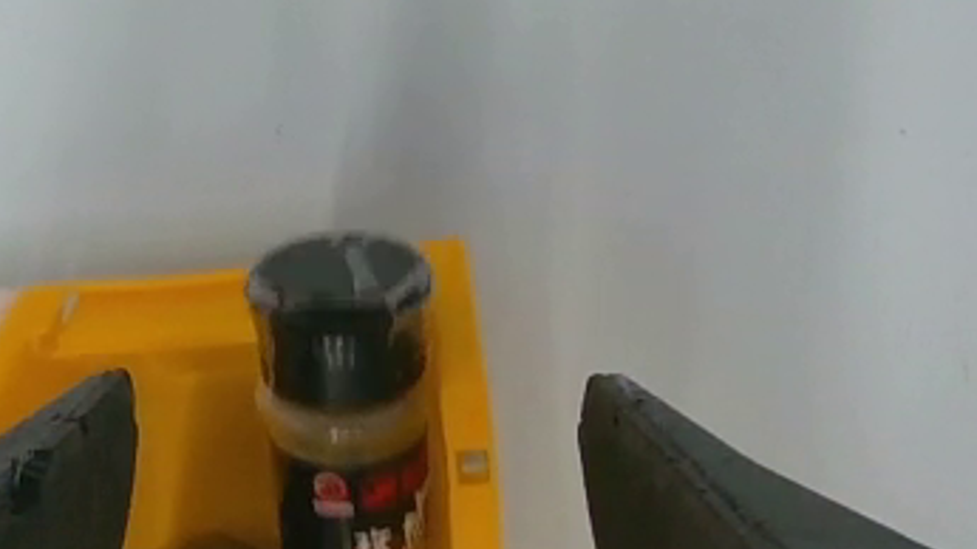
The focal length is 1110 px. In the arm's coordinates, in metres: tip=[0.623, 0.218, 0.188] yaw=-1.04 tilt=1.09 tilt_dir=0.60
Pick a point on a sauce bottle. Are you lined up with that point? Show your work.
Sauce bottle: at (335, 298)
Where the gripper would land if lowered vertically: (403, 424)
Gap right in the picture ~ -0.011 m
Gap up in the picture ~ 0.023 m
Picture right, in the arm's axes = (cos(yaw), sin(yaw)) = (cos(-1.04), sin(-1.04)) = (0.506, -0.862)
Picture up, in the arm's axes = (-sin(yaw), cos(yaw)) = (0.862, 0.506)
Move = gap right * picture right + gap up * picture up = -0.011 * (0.506, -0.862) + 0.023 * (0.862, 0.506) = (0.014, 0.021) m
Target = tip + move = (0.623, 0.218) + (0.014, 0.021) = (0.637, 0.239) m
Distance to move = sqrt(0.014**2 + 0.021**2) = 0.025 m
Lined up (within 0.02 m)? 0.025 >= 0.02, so no
